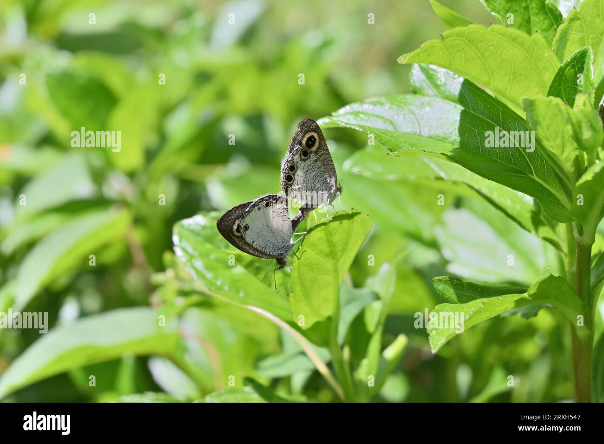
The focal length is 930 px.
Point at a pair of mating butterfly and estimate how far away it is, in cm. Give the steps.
Location: (273, 210)
Edge pixels: (245, 251), (326, 142)
Span in pixels = sqrt((326 - 245)^2 + (251 - 142)^2) = 136 px
True span ≈ 3.3 cm
Depth = focal length * true span / span in pixels = 930 * 3.3 / 136 = 22.6 cm
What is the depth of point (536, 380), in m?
0.30
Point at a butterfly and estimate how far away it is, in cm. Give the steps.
Location: (308, 169)
Edge pixels: (305, 118), (311, 210)
Span in pixels = sqrt((311 - 305)^2 + (210 - 118)^2) = 92 px
True span ≈ 2.3 cm
Depth = focal length * true span / span in pixels = 930 * 2.3 / 92 = 23.2 cm
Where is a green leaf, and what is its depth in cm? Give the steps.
Location: (462, 140)
Edge pixels: (351, 104), (569, 180)
Span in pixels = sqrt((569 - 351)^2 + (180 - 104)^2) = 231 px
True span ≈ 5.2 cm
Depth = focal length * true span / span in pixels = 930 * 5.2 / 231 = 20.9 cm
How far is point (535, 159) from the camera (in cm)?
20.6
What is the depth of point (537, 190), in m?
0.20
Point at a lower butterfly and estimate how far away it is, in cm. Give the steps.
Location: (259, 228)
Edge pixels: (222, 215), (291, 238)
Span in pixels = sqrt((291 - 222)^2 + (238 - 215)^2) = 73 px
True span ≈ 1.8 cm
Depth = focal length * true span / span in pixels = 930 * 1.8 / 73 = 22.9 cm
